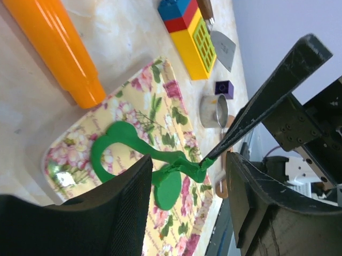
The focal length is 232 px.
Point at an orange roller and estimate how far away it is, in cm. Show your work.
Position in the image: (53, 48)
Opposite edges: (42, 58), (77, 33)
Size in pixels = sqrt((77 - 42)^2 + (58 - 33)^2) = 43 px
True size: about 3.1 cm
Distance from the camera = focal length * true size / size in pixels = 232 * 3.1 / 43 = 16.7 cm
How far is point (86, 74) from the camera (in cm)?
18.1
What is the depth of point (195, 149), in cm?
39.5
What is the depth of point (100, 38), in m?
0.228
